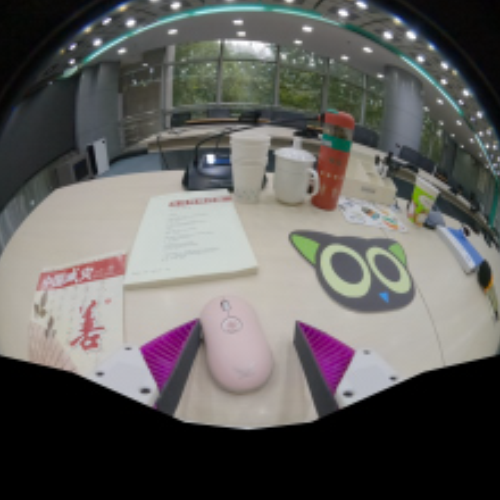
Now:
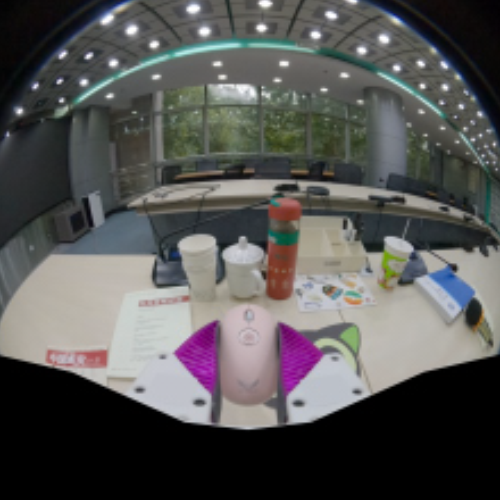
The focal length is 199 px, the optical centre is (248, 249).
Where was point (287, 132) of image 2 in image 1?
[300, 92]
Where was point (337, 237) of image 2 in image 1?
[371, 169]
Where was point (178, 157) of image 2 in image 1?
[188, 105]
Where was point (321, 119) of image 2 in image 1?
[337, 84]
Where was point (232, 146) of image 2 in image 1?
[243, 100]
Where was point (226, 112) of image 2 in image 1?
[238, 68]
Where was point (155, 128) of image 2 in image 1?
[166, 78]
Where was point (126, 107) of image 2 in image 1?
[136, 61]
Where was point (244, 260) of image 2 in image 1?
[300, 157]
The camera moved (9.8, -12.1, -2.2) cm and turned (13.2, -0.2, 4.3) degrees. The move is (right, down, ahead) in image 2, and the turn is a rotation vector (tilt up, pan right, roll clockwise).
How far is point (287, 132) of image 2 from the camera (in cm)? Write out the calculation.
In image 1: (300, 92)
Lens distortion: too large to triangulate
Depth ≈ 445.1 cm
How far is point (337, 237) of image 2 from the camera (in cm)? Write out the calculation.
In image 1: (371, 169)
Lens distortion: too large to triangulate
Depth ≈ 56.5 cm
